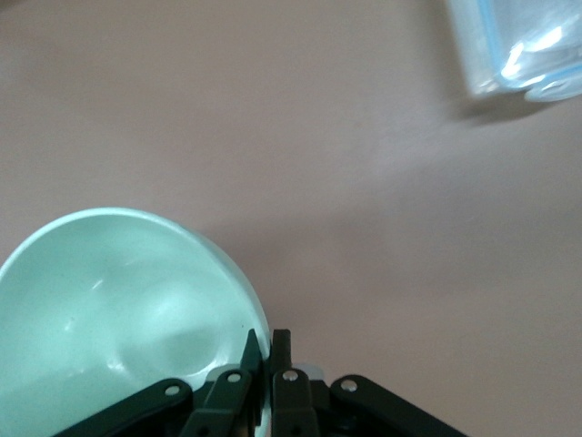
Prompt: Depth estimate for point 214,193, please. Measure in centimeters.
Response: 39.7

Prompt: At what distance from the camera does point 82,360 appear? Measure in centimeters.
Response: 18.5

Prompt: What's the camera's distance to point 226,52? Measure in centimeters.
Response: 38.0

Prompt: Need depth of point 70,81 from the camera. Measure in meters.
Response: 0.404

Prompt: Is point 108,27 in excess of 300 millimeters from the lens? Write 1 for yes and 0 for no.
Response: 1

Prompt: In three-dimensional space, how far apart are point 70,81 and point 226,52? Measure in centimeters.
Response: 18.9

